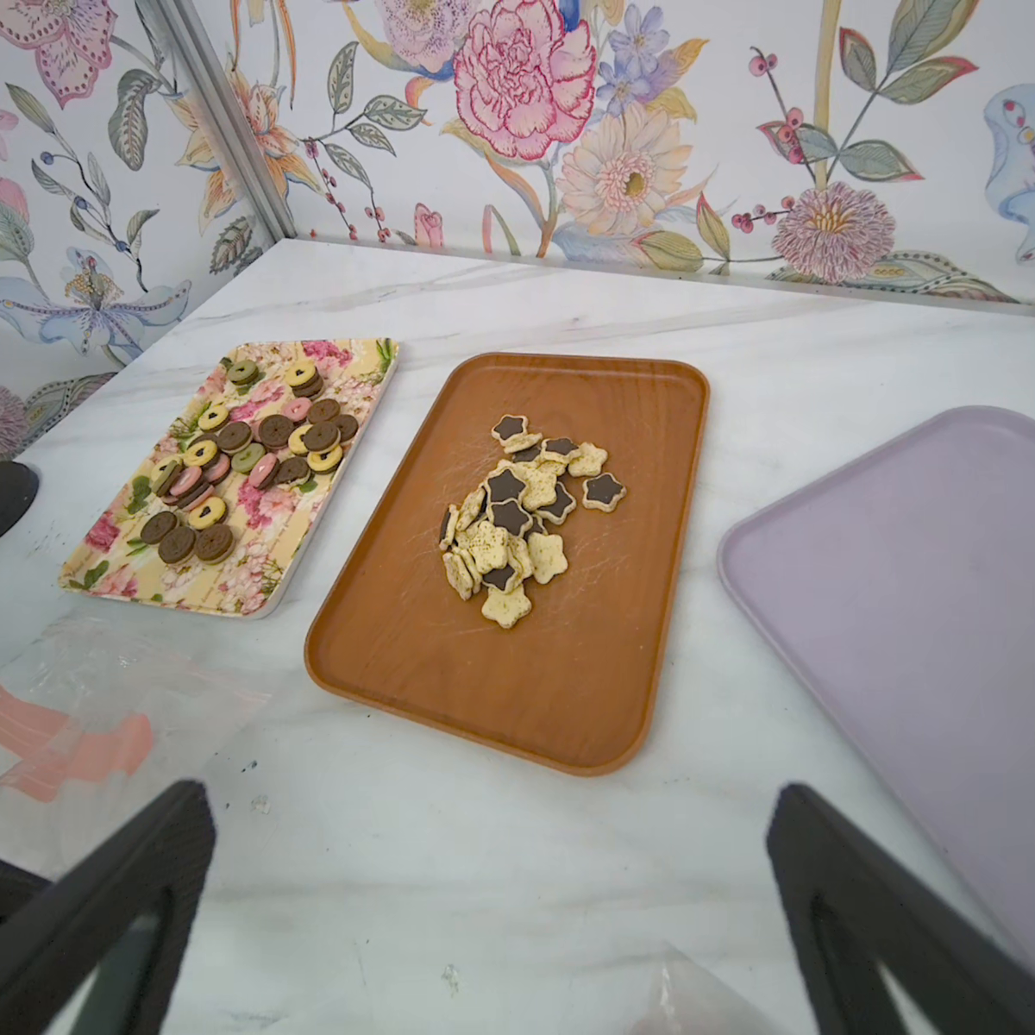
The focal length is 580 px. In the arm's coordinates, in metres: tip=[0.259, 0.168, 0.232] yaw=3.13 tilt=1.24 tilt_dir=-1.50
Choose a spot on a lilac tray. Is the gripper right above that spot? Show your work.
Lilac tray: at (1025, 670)
Going straight down, the gripper lands at: (605, 992)
Gap right in the picture: about 0.221 m
Gap up in the picture: about 0.113 m
Picture right, in the arm's axes = (cos(yaw), sin(yaw)) = (cos(3.13), sin(3.13)) = (-1.000, 0.012)
Picture up, in the arm's axes = (-sin(yaw), cos(yaw)) = (-0.012, -1.000)
Move = gap right * picture right + gap up * picture up = 0.221 * (-1.000, 0.012) + 0.113 * (-0.012, -1.000) = (-0.222, -0.110) m
Target = tip + move = (0.259, 0.168) + (-0.222, -0.110) = (0.037, 0.058) m
Distance to move = sqrt((-0.222)^2 + (-0.110)^2) = 0.248 m
Lined up (within 0.02 m)? 0.248 >= 0.02, so no
